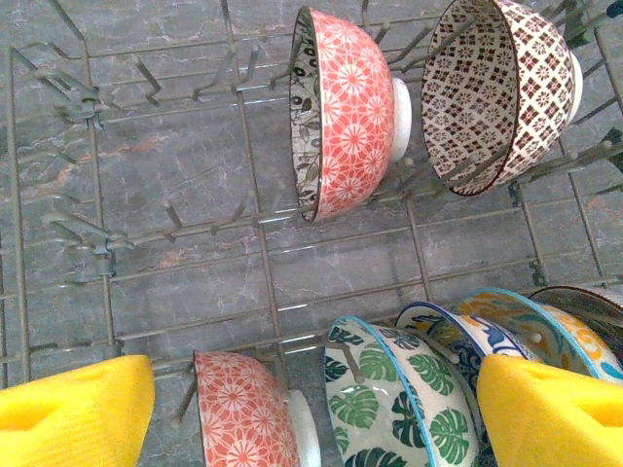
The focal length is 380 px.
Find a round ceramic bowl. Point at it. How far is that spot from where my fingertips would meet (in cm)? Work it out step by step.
Where the fingertips would meet: at (316, 373), depth ≈ 9.3 cm
Round ceramic bowl: at (348, 111), depth ≈ 16.9 cm
Ahead = object depth - fingertip depth = 16.9 - 9.3 = 7.6 cm
Right of the fingertips ≈ 1.4 cm
Down from the fingertips ≈ -8.8 cm
Straight-line distance = sqrt(ahead^2 + right^2 + down^2) = sqrt(7.6^2 + 1.4^2 + (-8.8)^2) = 11.7 cm
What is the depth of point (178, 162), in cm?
31.1
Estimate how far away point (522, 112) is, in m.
0.180
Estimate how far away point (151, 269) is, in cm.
29.2
